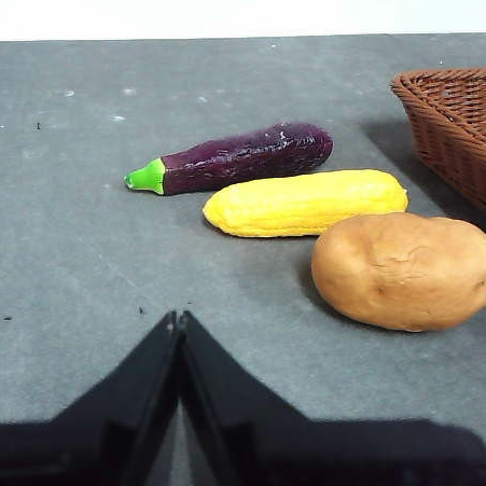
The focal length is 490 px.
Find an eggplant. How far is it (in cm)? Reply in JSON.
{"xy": [240, 155], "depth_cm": 37.4}
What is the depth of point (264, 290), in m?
0.294
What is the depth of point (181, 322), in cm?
12.1
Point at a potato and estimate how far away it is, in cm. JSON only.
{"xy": [407, 269], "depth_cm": 23.9}
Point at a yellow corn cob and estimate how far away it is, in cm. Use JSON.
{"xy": [305, 203], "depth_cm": 31.8}
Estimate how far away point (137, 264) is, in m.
0.308
